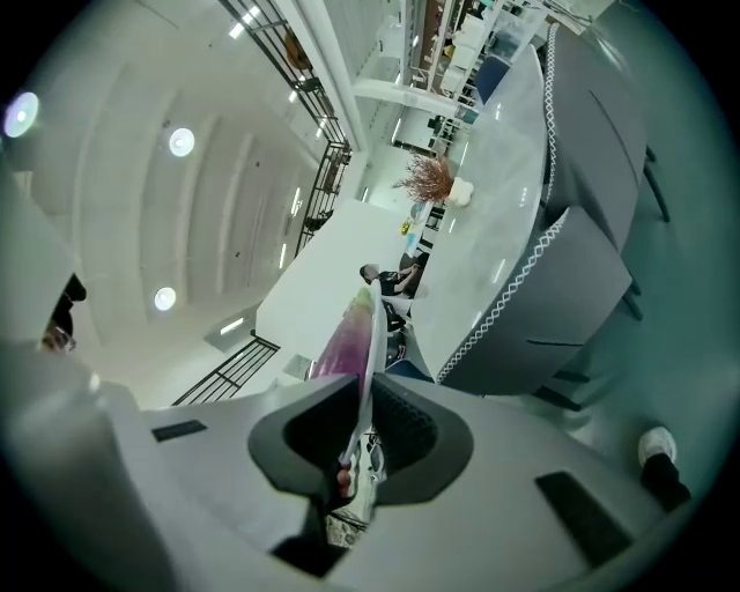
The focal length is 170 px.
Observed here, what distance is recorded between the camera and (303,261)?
11.921 ft

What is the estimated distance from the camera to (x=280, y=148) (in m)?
4.753

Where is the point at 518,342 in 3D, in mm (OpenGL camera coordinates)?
(206, -71, -192)

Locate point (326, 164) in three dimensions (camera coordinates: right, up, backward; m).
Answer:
(-1.328, 4.016, -4.750)

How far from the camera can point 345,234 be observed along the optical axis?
131.63 inches

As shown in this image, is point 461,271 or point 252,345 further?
point 252,345

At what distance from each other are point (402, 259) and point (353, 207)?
1434 mm

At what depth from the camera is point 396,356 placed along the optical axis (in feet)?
10.323

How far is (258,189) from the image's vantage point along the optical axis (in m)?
4.965

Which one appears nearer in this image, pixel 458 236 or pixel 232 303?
pixel 458 236

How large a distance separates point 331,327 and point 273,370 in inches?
68.72

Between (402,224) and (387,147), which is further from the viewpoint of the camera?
(387,147)

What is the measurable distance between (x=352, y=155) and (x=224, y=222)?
4405mm

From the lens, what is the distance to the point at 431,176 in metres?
0.517

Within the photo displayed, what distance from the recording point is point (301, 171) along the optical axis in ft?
20.506

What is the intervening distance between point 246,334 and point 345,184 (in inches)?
241.51

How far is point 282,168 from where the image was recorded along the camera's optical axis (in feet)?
17.594
